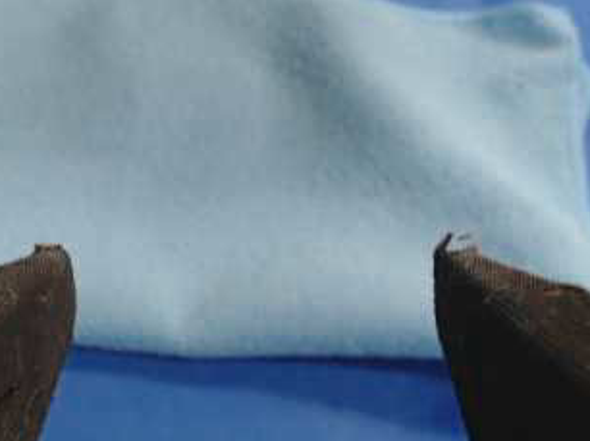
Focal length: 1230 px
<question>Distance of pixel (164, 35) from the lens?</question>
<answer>41.2 centimetres</answer>
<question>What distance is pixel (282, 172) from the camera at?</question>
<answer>37.6 centimetres</answer>
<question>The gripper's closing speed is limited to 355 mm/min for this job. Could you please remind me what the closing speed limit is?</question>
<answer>355 mm/min</answer>
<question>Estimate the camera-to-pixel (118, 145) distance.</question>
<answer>38.6 centimetres</answer>
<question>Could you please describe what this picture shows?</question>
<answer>A close-up view shows a pale blue cloth lying on a deeper blue surface, with the two dark tips of a gripper reaching in from the lower left and lower right.</answer>
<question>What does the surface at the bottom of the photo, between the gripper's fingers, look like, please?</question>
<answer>A plain, deep blue surface</answer>
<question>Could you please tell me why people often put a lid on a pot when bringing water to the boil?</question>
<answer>A lid traps heat and steam, so the water boils sooner and uses less energy.</answer>
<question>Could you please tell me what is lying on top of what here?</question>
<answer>A light blue cloth on a blue surface</answer>
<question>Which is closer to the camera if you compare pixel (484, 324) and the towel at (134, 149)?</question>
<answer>Pixel (484, 324)</answer>
